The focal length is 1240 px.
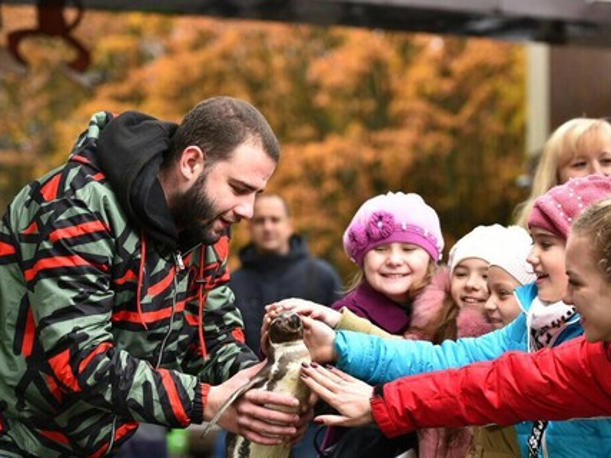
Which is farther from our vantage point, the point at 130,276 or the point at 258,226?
the point at 258,226

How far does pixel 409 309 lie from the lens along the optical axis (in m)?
4.91

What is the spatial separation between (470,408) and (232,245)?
41.9 feet

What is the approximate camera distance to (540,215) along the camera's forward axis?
3.99m

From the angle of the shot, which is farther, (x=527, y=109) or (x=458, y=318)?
(x=527, y=109)

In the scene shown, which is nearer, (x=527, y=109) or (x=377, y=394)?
(x=377, y=394)

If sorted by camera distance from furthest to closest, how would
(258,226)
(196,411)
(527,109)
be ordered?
(527,109)
(258,226)
(196,411)

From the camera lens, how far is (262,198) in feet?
28.4

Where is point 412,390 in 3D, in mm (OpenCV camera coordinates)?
(334, 501, 3840)

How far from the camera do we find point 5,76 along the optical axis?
17.3 m

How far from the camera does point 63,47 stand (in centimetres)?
1745

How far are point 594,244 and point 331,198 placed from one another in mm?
13884

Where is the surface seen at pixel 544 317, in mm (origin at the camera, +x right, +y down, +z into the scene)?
(766, 282, 3943)

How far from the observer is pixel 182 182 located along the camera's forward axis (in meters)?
3.82

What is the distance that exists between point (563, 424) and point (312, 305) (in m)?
0.93

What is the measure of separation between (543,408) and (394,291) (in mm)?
1273

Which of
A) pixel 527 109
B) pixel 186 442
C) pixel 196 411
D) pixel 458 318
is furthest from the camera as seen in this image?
pixel 527 109

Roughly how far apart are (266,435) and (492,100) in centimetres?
1437

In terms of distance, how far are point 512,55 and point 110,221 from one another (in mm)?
14378

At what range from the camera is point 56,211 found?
357cm

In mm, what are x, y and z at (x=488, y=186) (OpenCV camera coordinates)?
(2703, -623, 18177)

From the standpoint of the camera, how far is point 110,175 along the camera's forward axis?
12.0 ft

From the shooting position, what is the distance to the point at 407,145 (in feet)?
55.8
